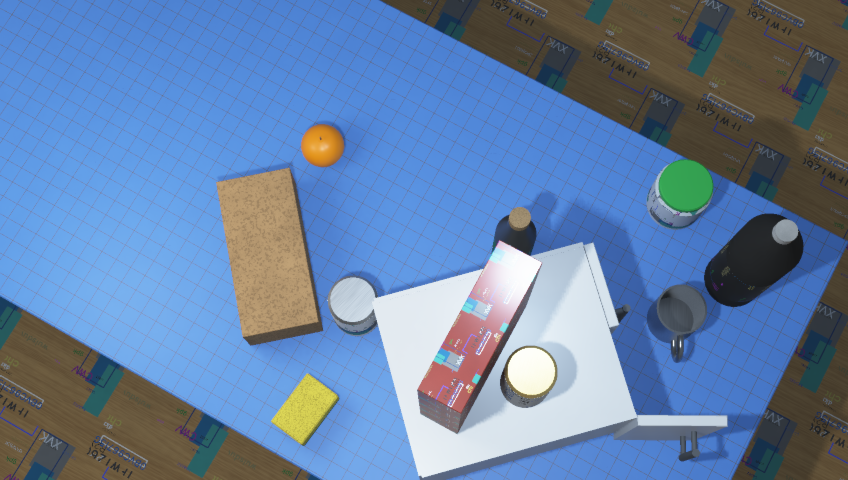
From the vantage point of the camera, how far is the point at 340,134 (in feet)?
6.45

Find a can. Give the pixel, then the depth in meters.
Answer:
[353, 305], 1.832 meters

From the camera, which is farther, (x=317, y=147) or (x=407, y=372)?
(x=317, y=147)

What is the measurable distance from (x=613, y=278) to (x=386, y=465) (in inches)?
17.77

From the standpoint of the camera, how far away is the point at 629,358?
192.0cm

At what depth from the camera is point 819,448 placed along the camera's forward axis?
2528 millimetres

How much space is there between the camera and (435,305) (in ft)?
5.57

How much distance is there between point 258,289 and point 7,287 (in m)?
0.41

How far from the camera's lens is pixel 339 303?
72.14 inches

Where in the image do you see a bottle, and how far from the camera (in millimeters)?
(754, 260), 1703 millimeters

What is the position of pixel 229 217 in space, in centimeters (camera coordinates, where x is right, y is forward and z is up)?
(-29.2, 189.2, 3.4)

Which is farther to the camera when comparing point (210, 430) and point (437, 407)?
point (210, 430)

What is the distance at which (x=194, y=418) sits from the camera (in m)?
2.56

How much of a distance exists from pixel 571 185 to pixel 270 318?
518 mm

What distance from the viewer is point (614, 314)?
169.1 centimetres

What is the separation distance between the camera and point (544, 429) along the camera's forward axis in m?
1.66

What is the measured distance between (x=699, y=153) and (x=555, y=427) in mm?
1181

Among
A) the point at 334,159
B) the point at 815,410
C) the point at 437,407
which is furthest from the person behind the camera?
the point at 815,410

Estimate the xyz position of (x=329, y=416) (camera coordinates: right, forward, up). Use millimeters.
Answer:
(-143, 1904, -267)
